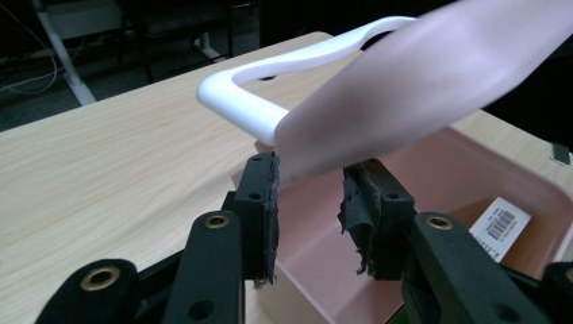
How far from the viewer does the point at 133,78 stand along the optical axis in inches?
63.34

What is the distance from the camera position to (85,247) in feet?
0.974

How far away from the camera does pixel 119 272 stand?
57 millimetres

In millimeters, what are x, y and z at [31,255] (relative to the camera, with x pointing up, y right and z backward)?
(-93, -252, -288)

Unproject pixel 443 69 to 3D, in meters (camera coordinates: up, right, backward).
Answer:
(0.027, 0.046, -0.086)

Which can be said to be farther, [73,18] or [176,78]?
[73,18]

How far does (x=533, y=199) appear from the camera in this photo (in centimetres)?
24.7

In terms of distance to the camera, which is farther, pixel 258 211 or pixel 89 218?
pixel 89 218

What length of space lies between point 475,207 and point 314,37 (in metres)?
0.551

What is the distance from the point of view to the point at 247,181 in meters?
0.083

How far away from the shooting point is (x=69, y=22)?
133.3 cm

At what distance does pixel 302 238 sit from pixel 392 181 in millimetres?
250

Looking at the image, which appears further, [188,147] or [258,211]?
[188,147]

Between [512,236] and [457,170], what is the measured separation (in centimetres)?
7.4

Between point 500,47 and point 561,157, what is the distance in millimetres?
521

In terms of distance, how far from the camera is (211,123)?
0.448m

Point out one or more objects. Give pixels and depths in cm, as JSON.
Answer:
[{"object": "lid", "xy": [418, 81], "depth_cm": 8.8}]

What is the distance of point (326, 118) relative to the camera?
0.088 metres
